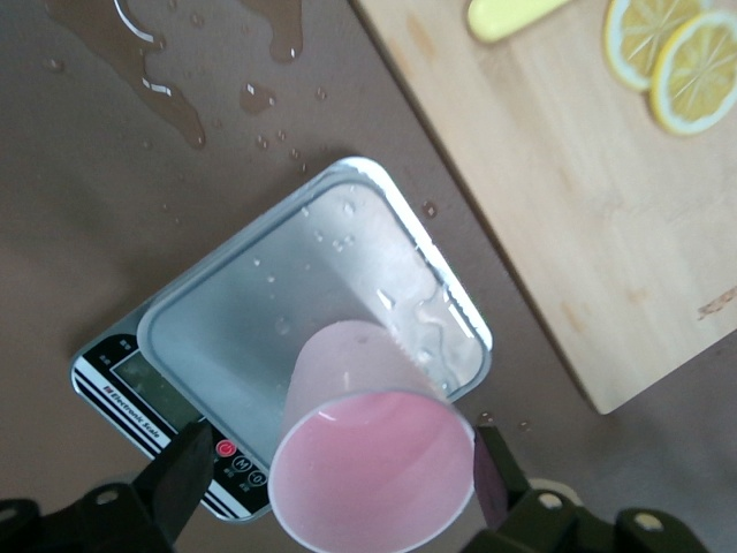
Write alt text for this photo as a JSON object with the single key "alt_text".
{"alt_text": "A robot gripper at a pink cup by a wet electronic scale, with lemon slices on a wooden cutting board nearby."}
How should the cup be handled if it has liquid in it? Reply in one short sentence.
Keep it upright and move it slowly so that nothing spills.
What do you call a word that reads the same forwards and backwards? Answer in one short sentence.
It is called a palindrome.
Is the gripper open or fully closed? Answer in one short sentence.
The gripper's fingers are apart, with the cup between them.
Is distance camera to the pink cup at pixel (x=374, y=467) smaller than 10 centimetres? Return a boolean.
False
